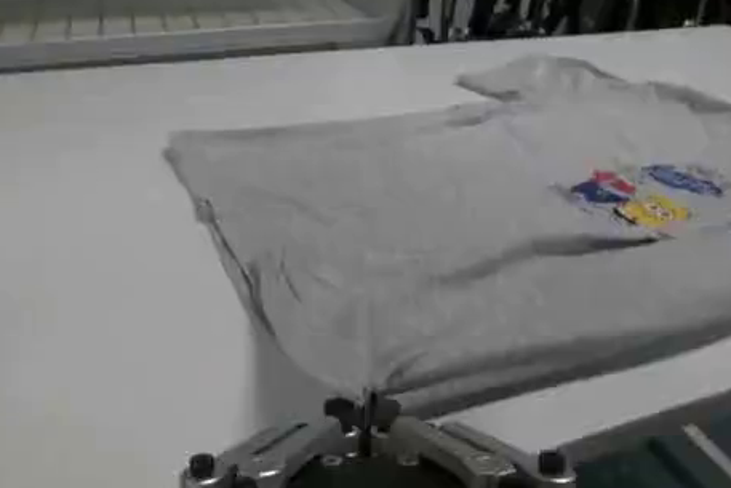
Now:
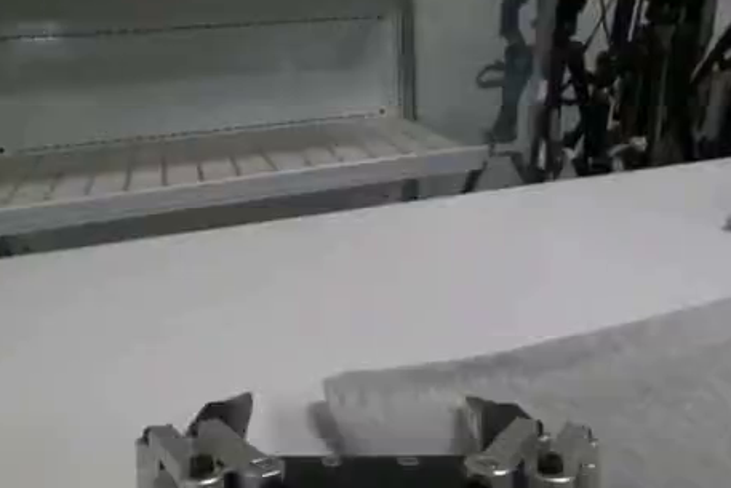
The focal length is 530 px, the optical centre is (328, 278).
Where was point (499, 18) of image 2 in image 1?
out of view
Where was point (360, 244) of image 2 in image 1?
[230, 79]
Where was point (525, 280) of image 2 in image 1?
[321, 103]
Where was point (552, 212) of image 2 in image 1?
[370, 66]
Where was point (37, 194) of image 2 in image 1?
out of view
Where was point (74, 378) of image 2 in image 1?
[40, 137]
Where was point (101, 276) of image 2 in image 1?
[52, 89]
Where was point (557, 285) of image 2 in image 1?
[338, 106]
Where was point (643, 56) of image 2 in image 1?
out of view
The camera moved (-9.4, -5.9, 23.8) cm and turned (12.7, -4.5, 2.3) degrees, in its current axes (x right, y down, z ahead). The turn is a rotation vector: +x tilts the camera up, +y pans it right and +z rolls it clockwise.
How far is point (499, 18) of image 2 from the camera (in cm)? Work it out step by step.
Match in image 1: out of view, so can't triangulate
Depth by eye ≈ 114.3 cm
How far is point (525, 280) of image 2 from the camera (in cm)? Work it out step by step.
Match in image 1: (321, 103)
Lens distortion: small
Corrected for the turn = (321, 103) rotated by (-12.7, 4.5, -2.3) degrees = (358, 226)
Parallax in x = 358 - 525 = -167 px
Pixels from centre = 358 - 328 = 30 px
Depth = (focal length × move right - pixels from centre × move ahead) / parallax = (530 × (-9.4) - 30 × 23.8) / (-167) = (-4982 - 714) / (-167) = -5696 / (-167) = 34.1 cm
